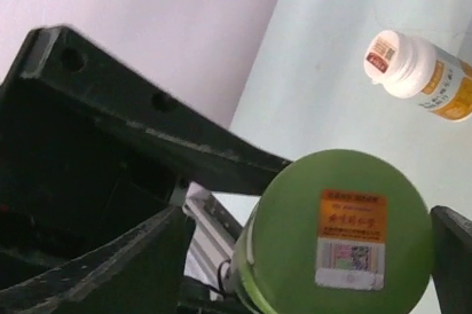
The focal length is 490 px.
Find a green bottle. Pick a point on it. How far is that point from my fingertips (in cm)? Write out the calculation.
Where the fingertips would meet: pixel (307, 217), depth ≈ 14.9 cm
Green bottle: pixel (333, 256), depth ≈ 12.4 cm
Forward = object depth - fingertip depth = 12.4 - 14.9 = -2.5 cm
Right of the fingertips ≈ 0.7 cm
Down from the fingertips ≈ 0.7 cm
Straight-line distance = √(forward² + right² + down²) = √((-2.5)² + 0.7² + 0.7²) = 2.7 cm
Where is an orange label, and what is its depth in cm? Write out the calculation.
Pixel: (353, 210)
Edges: (320, 213), (385, 219)
Apparent size = √((385 - 320)² + (219 - 213)²) = 65 px
True size ≈ 1.7 cm
Distance = focal length · true size / apparent size = 490 · 1.7 / 65 = 12.8 cm
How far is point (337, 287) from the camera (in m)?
0.12
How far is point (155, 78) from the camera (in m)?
0.74
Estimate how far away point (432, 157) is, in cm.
44.8
